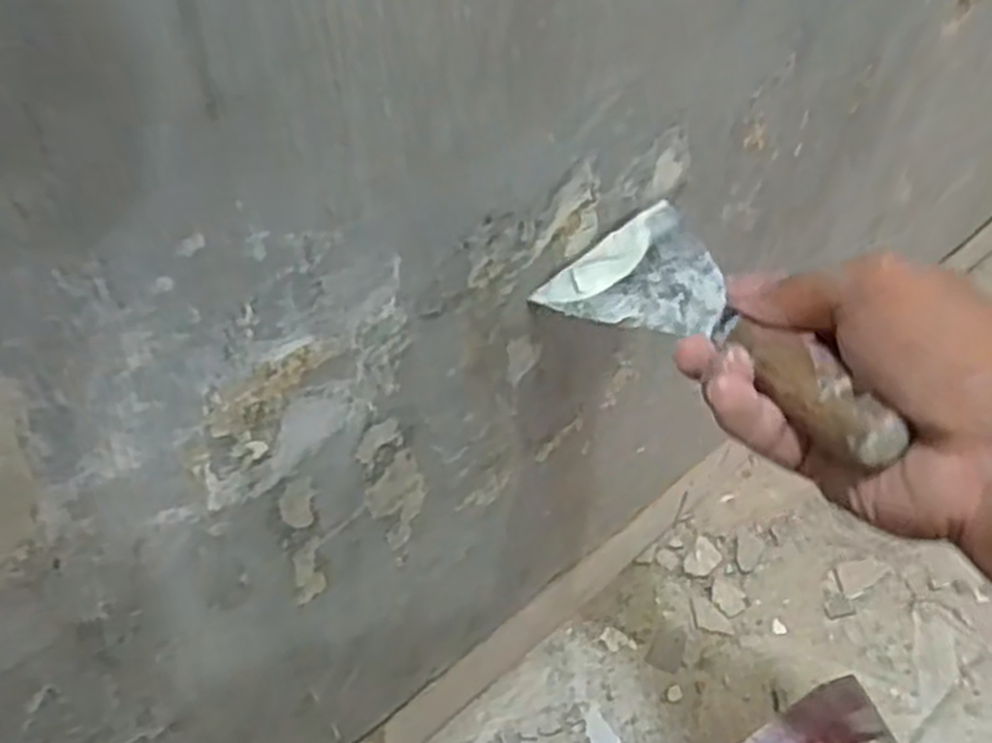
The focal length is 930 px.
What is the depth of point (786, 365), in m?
0.325
